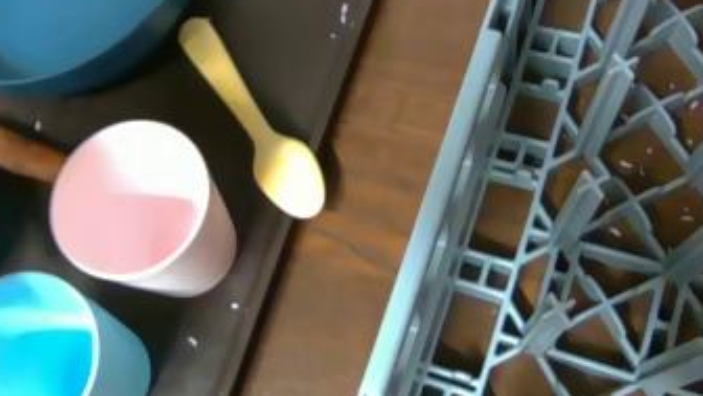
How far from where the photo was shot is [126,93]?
42.3 cm

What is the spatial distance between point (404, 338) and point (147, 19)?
24.3 centimetres

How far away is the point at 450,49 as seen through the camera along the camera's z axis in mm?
407

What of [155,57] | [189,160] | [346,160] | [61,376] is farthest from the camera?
[155,57]

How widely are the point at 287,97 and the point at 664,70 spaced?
20.7 centimetres

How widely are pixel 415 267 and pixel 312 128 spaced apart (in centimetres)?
16.0

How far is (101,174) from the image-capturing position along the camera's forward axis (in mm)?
324

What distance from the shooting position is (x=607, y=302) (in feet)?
1.063

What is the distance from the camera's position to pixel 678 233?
34.4 cm

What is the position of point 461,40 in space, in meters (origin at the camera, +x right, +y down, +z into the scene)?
(0.063, -0.091, 0.408)

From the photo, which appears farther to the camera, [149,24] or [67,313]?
[149,24]

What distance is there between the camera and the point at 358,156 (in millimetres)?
390

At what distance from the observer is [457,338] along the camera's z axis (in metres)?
0.341

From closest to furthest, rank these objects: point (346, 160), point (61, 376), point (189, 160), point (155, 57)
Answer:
point (189, 160) → point (61, 376) → point (346, 160) → point (155, 57)

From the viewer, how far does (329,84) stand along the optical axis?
0.406 m

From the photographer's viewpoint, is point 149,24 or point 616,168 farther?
point 149,24

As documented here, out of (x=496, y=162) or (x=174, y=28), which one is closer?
(x=496, y=162)

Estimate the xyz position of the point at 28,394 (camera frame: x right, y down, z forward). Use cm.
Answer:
(-15.6, 9.5, 31.2)

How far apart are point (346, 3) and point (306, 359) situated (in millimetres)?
218

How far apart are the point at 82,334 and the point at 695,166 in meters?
0.320

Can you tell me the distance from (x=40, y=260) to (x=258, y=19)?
0.199m

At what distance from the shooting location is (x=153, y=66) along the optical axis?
42.8cm

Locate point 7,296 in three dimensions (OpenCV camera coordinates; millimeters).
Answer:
(-157, 45, 297)
